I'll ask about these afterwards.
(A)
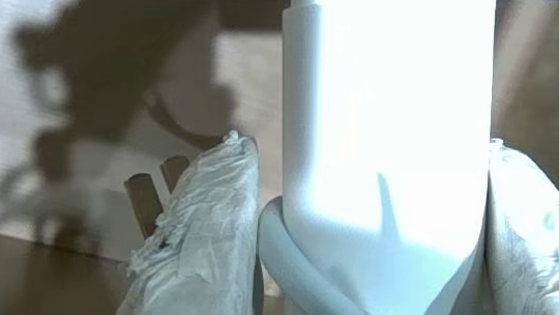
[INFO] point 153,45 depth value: 40 cm
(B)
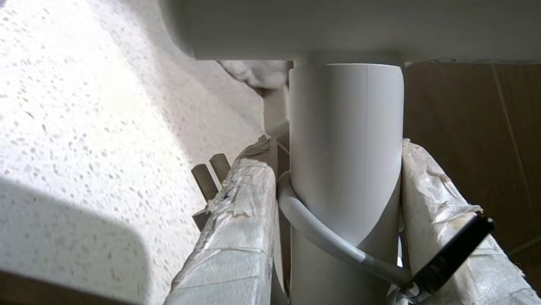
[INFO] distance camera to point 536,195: 63 cm
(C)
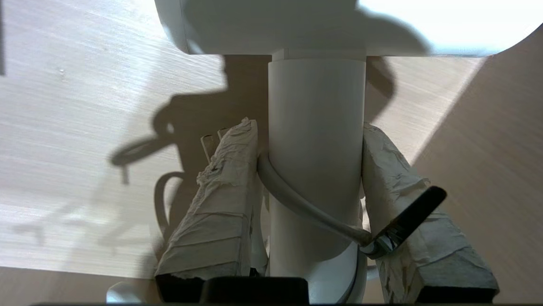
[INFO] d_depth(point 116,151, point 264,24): 9 cm
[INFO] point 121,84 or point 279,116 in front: Point 279,116
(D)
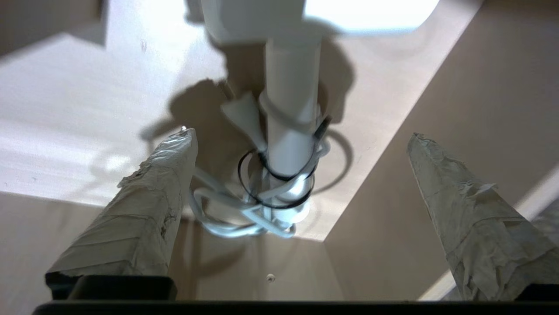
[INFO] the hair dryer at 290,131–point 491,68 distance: 15 cm
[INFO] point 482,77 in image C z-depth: 18 cm
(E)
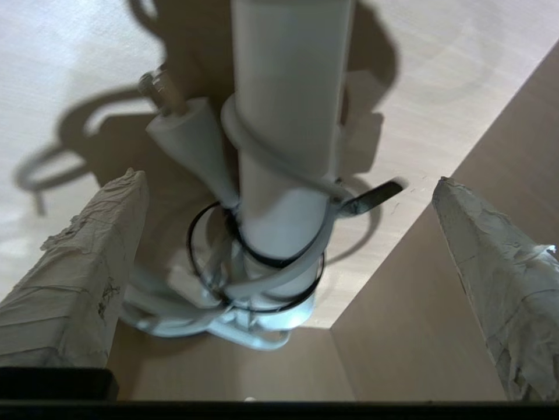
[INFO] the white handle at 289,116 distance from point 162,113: 6 cm
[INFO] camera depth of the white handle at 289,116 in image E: 11 cm
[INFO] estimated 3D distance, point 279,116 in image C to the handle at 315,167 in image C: 2 cm
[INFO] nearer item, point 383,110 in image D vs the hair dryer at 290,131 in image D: The hair dryer at 290,131 in image D
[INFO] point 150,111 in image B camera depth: 37 cm
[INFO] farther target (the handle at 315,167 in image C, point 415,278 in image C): The handle at 315,167 in image C
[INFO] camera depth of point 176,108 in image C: 17 cm
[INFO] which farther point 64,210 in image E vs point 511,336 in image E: Point 64,210 in image E
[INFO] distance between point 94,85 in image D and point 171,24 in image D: 7 cm
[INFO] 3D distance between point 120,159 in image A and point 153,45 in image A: 7 cm
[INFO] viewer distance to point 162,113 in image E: 14 cm
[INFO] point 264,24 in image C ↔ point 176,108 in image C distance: 10 cm
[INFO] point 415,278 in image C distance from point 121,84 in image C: 16 cm
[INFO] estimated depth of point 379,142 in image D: 27 cm
